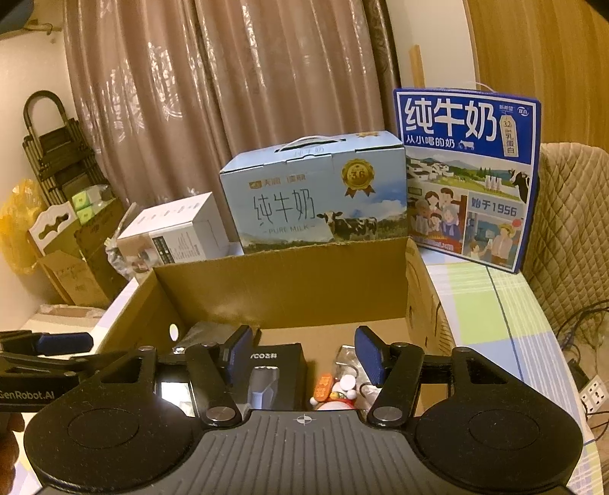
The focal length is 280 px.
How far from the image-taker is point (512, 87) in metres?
0.330

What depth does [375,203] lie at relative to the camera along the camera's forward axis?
1.333 ft

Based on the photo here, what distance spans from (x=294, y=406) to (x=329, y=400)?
35mm

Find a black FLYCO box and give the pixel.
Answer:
(274, 366)

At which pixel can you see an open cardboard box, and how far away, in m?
(281, 289), 0.351 m

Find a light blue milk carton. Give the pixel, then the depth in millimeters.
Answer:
[316,194], 405 millimeters

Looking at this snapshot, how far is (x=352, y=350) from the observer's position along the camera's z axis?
12.22 inches

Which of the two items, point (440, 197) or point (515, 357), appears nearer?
point (515, 357)

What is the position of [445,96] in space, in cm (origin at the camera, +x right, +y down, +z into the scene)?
(19.8, -23.3, 31.4)

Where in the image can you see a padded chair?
(571, 213)

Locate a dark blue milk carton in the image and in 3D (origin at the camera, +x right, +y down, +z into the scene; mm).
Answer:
(468, 175), at (243, -129, 356)

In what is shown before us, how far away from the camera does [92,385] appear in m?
0.056

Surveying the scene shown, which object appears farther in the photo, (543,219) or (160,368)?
(543,219)

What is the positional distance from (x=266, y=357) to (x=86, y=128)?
2.004 m

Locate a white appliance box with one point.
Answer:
[175,232]

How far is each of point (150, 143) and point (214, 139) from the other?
0.421 meters

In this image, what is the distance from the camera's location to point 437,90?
0.317m

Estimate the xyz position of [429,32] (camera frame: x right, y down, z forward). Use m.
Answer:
(0.303, -0.557, 0.469)

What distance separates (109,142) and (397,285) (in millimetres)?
1858

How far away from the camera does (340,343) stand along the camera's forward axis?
354 mm

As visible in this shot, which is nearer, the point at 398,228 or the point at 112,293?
the point at 398,228

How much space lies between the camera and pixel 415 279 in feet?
0.899

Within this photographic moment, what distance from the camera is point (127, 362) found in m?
0.074
